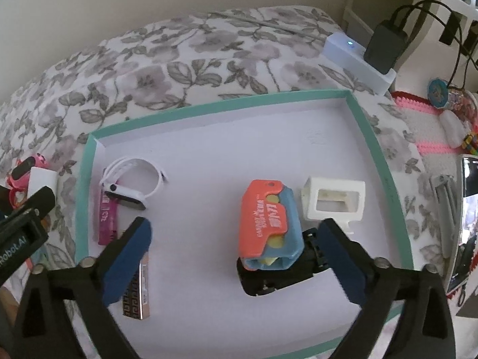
the white holder at (345, 195) camera range: 15.5 centimetres
the white smartwatch camera distance: 15.3 centimetres
the orange-and-blue toy at (271, 242) width, estimated: 4.1 centimetres
distance from the white smartwatch at (131, 197) to the white holder at (345, 195): 17.9 centimetres
the orange-and-blue toy at (271, 242) observed depth: 12.2 centimetres
